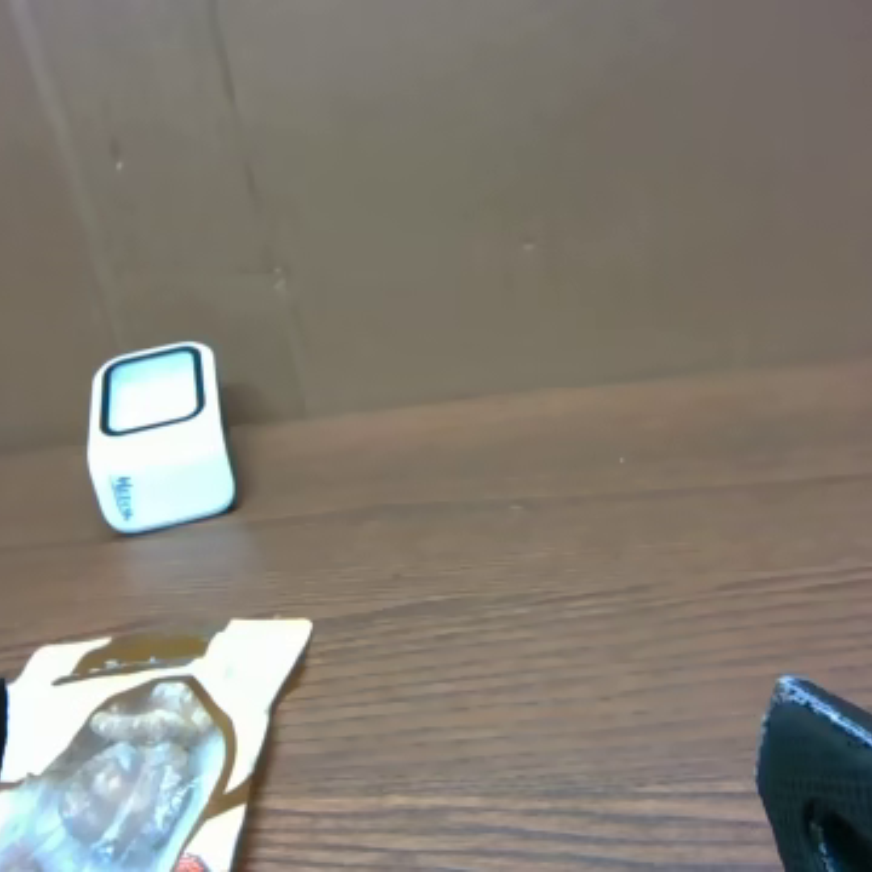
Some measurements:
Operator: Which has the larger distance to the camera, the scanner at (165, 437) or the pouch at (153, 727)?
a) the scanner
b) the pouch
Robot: a
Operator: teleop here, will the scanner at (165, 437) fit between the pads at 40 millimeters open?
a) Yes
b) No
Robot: b
